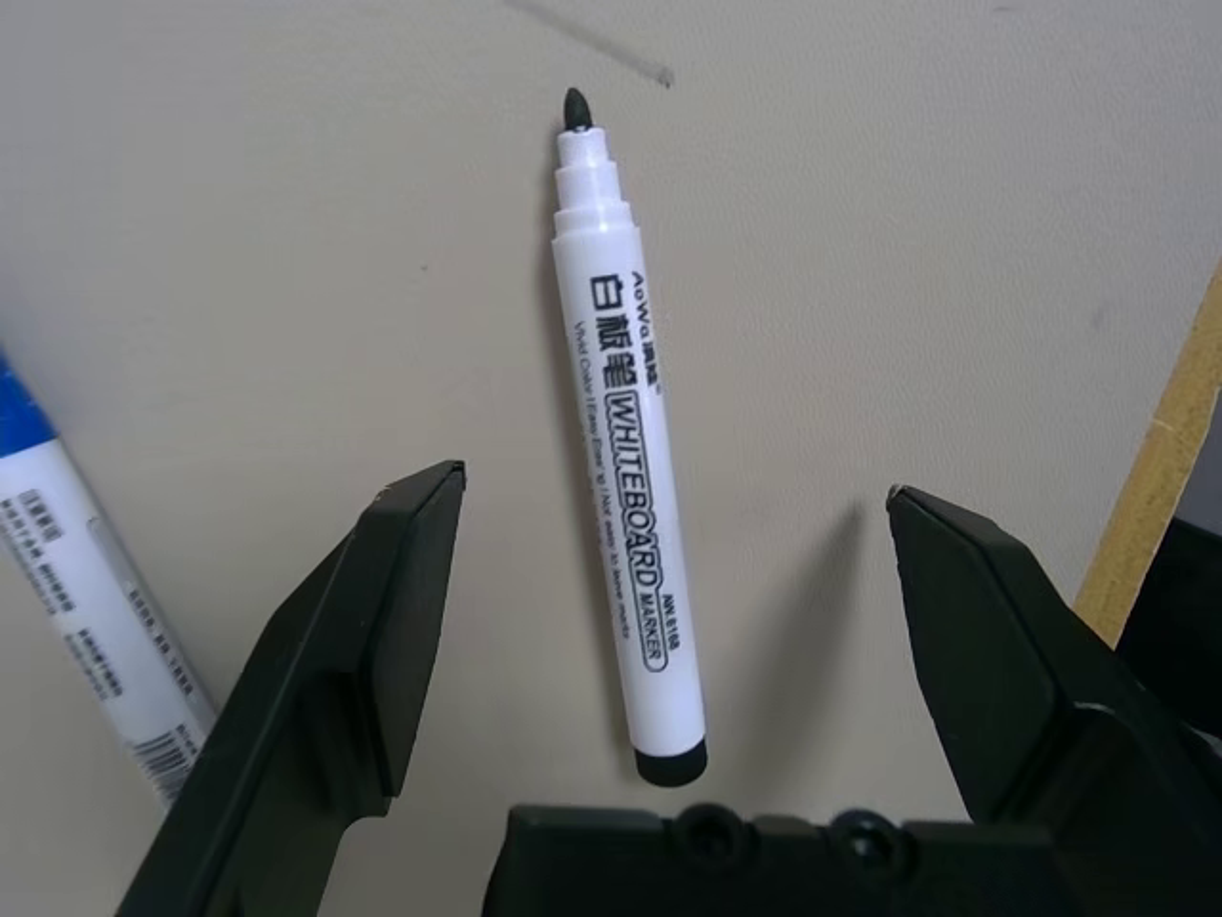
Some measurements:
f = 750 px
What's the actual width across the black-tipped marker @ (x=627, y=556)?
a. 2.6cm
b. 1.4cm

b

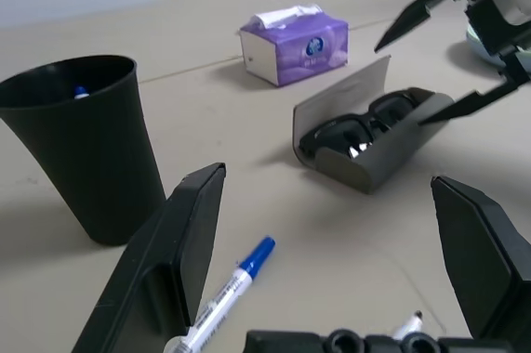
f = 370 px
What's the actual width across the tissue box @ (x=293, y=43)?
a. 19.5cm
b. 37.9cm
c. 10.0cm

c

